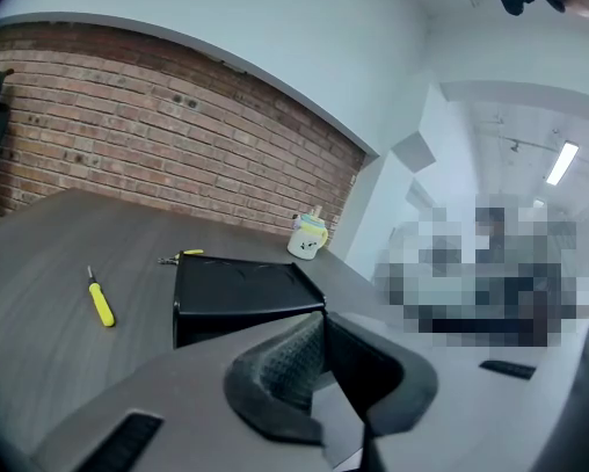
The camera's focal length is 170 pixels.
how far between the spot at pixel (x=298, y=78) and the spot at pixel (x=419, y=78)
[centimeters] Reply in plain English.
The 3D distance between the spot at pixel (x=298, y=78) and the spot at pixel (x=419, y=78) comes to 89.2cm.

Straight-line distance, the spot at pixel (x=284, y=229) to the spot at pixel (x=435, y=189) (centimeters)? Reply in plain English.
As the crow flies, the spot at pixel (x=284, y=229) to the spot at pixel (x=435, y=189) is 173.4cm.

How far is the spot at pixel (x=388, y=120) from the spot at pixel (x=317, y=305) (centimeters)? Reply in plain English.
The 3D distance between the spot at pixel (x=388, y=120) and the spot at pixel (x=317, y=305) comes to 120.4cm.

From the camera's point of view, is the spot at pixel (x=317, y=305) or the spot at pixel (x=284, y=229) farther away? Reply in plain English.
When the spot at pixel (x=284, y=229) and the spot at pixel (x=317, y=305) are compared by camera distance, the farther is the spot at pixel (x=284, y=229).

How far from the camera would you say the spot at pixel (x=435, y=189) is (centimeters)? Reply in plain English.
The camera sees the spot at pixel (x=435, y=189) at a depth of 151.9cm.

